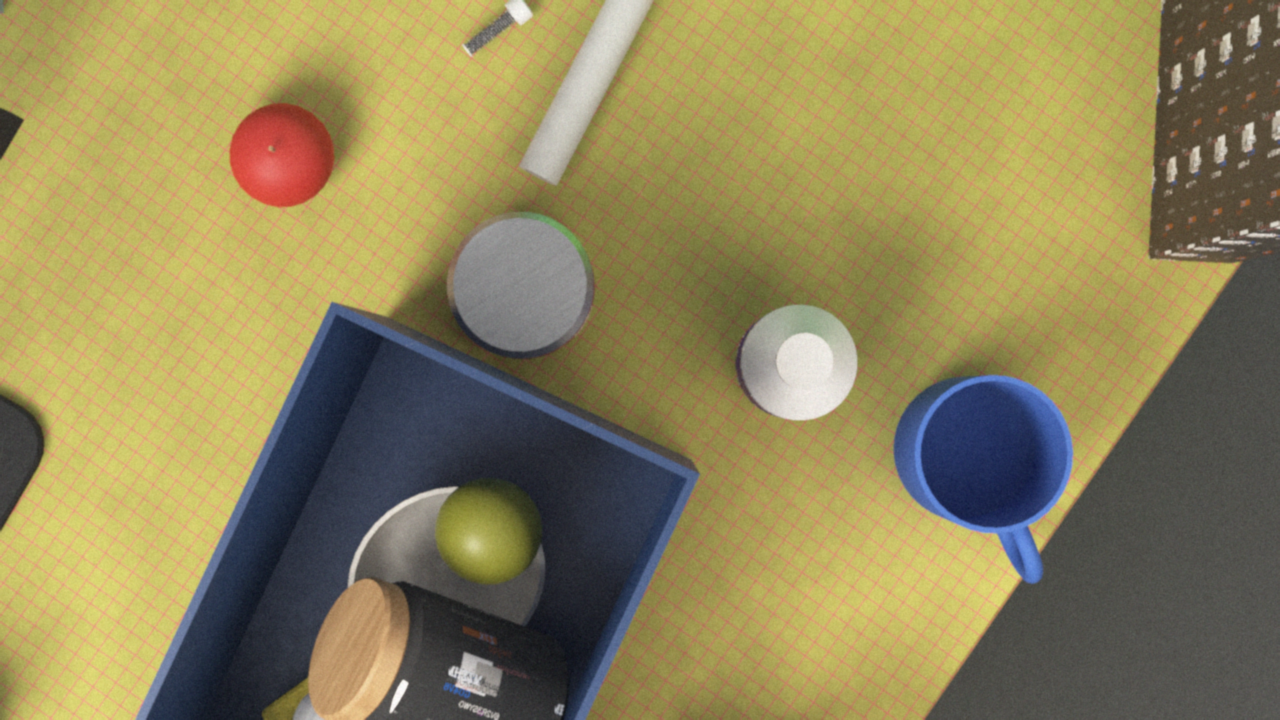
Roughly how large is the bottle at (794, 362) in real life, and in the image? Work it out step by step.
Real size ~ 6.6 cm
Endpoints: (735, 362), (856, 362)
Apparent size = 856 - 735 = 121 px
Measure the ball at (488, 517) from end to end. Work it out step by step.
Real size ~ 5.7 cm
Endpoints: (488, 478), (488, 584)
Apparent size = 584 - 478 = 106 px
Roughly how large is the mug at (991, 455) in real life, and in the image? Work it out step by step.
Real size ~ 10.4 cm
Endpoints: (913, 399), (1056, 502)
Apparent size = sqrt((1056 - 913)**2 + (502 - 399)**2) = 176 px
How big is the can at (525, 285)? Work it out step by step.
Real size ~ 8.5 cm
Endpoints: (447, 285), (594, 285)
Apparent size = 594 - 447 = 147 px
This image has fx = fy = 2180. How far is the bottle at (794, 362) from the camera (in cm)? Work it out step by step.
Distance = focal length * real size / apparent size = 2180 * 6.6 / 121 = 118.9 cm
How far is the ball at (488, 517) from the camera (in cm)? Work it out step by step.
Distance = focal length * real size / apparent size = 2180 * 5.7 / 106 = 117.2 cm
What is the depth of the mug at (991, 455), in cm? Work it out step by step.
Distance = focal length * real size / apparent size = 2180 * 10.4 / 176 = 128.8 cm
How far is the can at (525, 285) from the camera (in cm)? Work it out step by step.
Distance = focal length * real size / apparent size = 2180 * 8.5 / 147 = 126.1 cm
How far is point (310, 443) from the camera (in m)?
1.19
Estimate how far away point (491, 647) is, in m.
1.16
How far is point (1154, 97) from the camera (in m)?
1.29
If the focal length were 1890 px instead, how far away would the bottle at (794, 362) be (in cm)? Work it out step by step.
Distance = focal length * real size / apparent size = 1890 * 6.6 / 121 = 103.1 cm
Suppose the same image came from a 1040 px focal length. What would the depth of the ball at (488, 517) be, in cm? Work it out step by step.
Distance = focal length * real size / apparent size = 1040 * 5.7 / 106 = 55.9 cm
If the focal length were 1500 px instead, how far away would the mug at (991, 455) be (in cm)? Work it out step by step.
Distance = focal length * real size / apparent size = 1500 * 10.4 / 176 = 88.6 cm
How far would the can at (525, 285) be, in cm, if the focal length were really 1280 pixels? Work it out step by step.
Distance = focal length * real size / apparent size = 1280 * 8.5 / 147 = 74.0 cm
